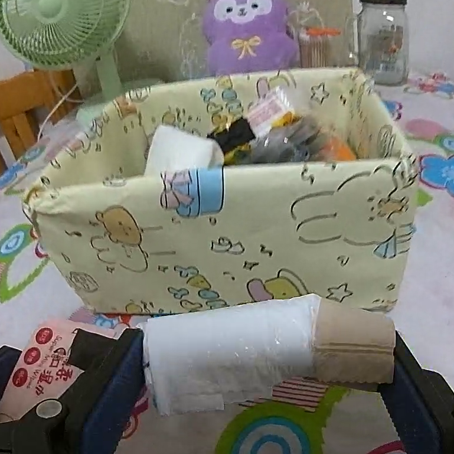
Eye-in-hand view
<question>Does `assert z(the plush toy near (249, 25)) >= z(the roll near (264, 356))` pass, with z the distance along the camera's optical axis?</question>
<answer>yes</answer>
<question>Would a student be correct in claiming the camera is closer to the plush toy near (249, 25) than to the roll near (264, 356)?</question>
<answer>no</answer>
<question>After mirroring the image left-to-right, which would appear higher, the plush toy near (249, 25) or the roll near (264, 356)?</question>
<answer>the plush toy</answer>
